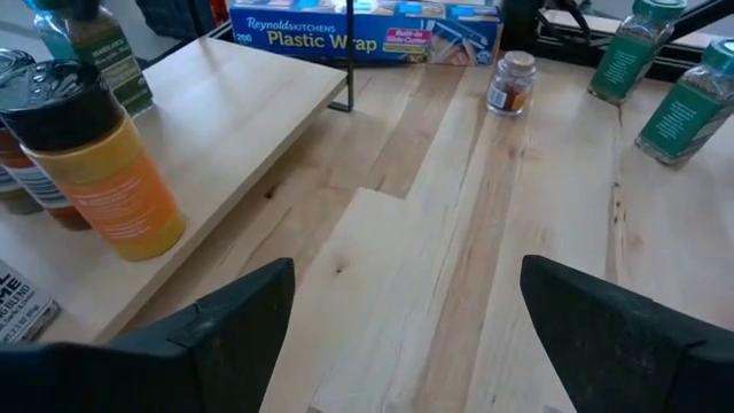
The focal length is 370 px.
In a top-to-bottom list of what's in the photo, would the green-lidded spice jar located at <643, 33> be placed ahead of the black lid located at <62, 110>?
yes
Would an on-camera flash light the green-lidded spice jar located at <643, 33> less strongly than the black lid?
yes
A guess about which side of the green-lidded spice jar located at <643, 33> the black lid is on turned out incorrect. Which side was guessed, right or left?
right
Which way, left or right, should a helper shove the black lid, as seen by the camera, so the gap between it and the gripper grows?
left
A gripper starting at the camera moves straight at a fixed speed. Which of the black lid or the green-lidded spice jar located at <643, 33> takes more time to reach?
the green-lidded spice jar
Which way, leftward or rightward in the camera's view, must the green-lidded spice jar located at <643, 33> be slid to knock into the small jar located at <510, 86>?
leftward
